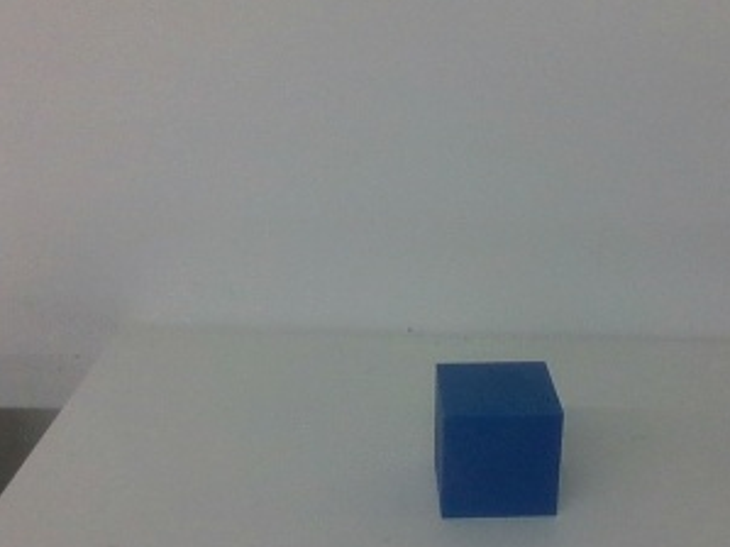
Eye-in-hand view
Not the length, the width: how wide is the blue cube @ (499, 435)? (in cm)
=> 5.0 cm.
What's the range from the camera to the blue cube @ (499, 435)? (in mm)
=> 443 mm.
